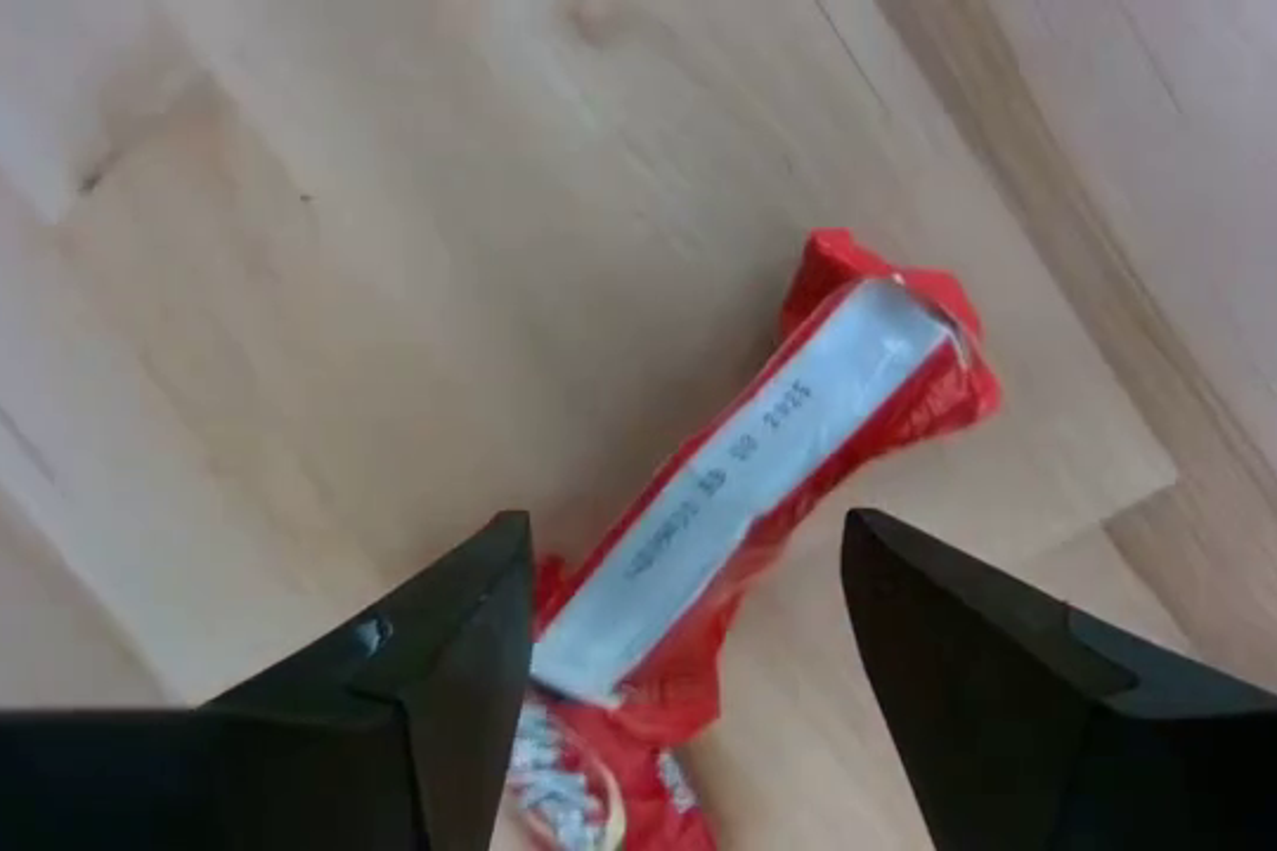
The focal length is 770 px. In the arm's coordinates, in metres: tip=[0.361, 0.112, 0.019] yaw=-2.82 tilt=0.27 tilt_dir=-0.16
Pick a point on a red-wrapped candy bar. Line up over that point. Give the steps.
Red-wrapped candy bar: pixel (765, 507)
Where the gripper would land: (711, 551)
Offset right in the picture ~ 0.008 m
Offset up in the picture ~ 0.009 m
Picture right, in the arm's axes = (cos(yaw), sin(yaw)) = (cos(-2.82), sin(-2.82)) = (-0.949, -0.316)
Picture up, in the arm's axes = (-sin(yaw), cos(yaw)) = (0.316, -0.949)
Move = offset right * picture right + offset up * picture up = 0.008 * (-0.949, -0.316) + 0.009 * (0.316, -0.949) = (-0.005, -0.011) m
Target = tip + move = (0.361, 0.112) + (-0.005, -0.011) = (0.356, 0.101) m
Length of the move = sqrt((-0.005)**2 + (-0.011)**2) = 0.012 m
Lined up to begin with (within 0.02 m)? 0.012 < 0.02, so yes
